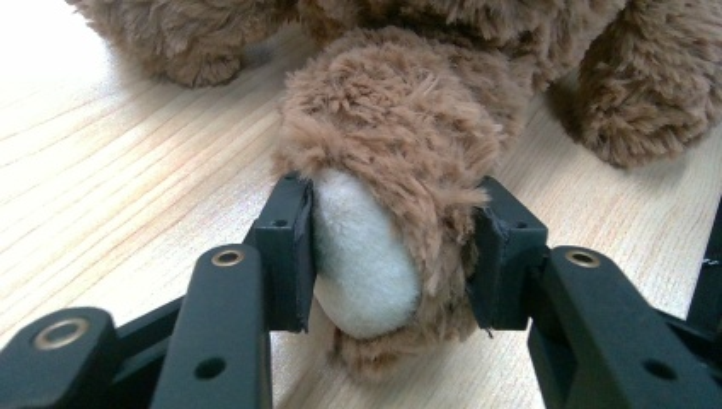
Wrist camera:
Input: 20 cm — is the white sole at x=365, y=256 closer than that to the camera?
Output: yes
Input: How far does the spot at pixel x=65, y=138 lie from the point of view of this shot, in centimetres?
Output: 13.9 cm
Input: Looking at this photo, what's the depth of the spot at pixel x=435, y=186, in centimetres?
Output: 8.2 cm
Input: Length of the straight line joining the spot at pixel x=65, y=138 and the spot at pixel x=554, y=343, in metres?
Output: 0.171 m
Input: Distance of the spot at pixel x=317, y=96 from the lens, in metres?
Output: 0.090 m
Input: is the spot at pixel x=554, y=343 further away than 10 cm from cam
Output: no
